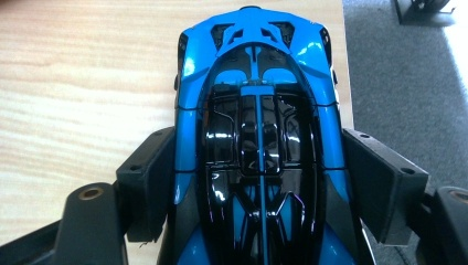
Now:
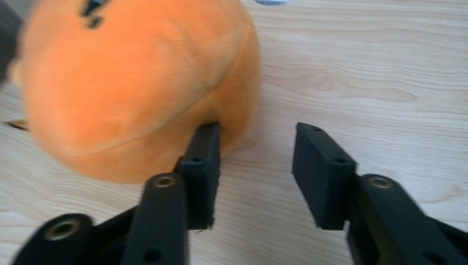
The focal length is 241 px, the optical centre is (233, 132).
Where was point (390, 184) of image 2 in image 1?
on the gripper
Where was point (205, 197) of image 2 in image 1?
on the gripper
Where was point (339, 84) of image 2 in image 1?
out of view
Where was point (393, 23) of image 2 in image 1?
out of view
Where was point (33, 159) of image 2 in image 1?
out of view
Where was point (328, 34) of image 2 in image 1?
out of view
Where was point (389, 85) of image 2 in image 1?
out of view
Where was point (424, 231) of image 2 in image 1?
on the gripper
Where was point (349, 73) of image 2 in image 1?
out of view
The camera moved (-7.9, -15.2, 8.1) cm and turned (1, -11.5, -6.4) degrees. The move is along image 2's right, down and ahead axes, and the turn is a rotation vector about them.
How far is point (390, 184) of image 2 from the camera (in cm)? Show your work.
In image 1: it moves with the camera, so can't triangulate
Estimated depth ~ 6.9 cm
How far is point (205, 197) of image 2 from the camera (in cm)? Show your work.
In image 1: it moves with the camera, so can't triangulate
Estimated depth ~ 7.4 cm
